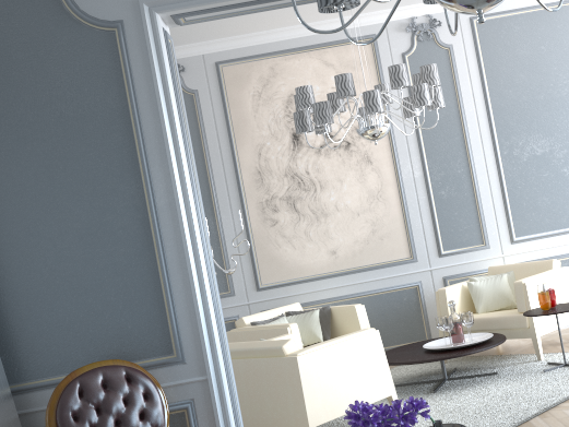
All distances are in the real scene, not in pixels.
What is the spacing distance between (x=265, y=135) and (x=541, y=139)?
220 centimetres

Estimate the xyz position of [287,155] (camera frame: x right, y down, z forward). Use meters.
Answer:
(0.03, -0.46, 7.69)

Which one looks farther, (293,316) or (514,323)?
(293,316)

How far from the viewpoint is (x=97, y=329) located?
4.06 metres

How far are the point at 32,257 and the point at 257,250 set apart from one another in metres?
3.71

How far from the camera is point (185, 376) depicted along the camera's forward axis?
405cm

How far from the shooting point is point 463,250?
7625mm

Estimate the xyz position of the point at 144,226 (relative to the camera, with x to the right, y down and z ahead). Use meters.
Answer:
(-0.58, 0.05, 4.06)

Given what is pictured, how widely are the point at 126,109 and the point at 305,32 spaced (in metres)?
3.84

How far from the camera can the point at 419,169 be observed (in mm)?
7651

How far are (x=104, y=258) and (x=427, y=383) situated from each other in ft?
9.95

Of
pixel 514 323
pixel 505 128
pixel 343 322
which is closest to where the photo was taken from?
pixel 514 323

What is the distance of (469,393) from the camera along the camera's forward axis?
5828 millimetres

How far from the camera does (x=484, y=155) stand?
7642mm

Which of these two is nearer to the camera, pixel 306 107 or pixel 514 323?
pixel 306 107

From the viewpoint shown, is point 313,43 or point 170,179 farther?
point 313,43

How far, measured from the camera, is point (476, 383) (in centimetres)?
608

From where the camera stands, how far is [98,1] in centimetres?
407

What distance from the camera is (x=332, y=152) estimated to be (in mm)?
7674

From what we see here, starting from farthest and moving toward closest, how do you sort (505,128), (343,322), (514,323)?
(505,128) > (343,322) > (514,323)

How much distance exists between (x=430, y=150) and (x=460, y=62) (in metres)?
0.74

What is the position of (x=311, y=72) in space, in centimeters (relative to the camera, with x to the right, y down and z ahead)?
(22, -112, 768)

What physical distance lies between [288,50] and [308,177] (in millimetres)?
1016
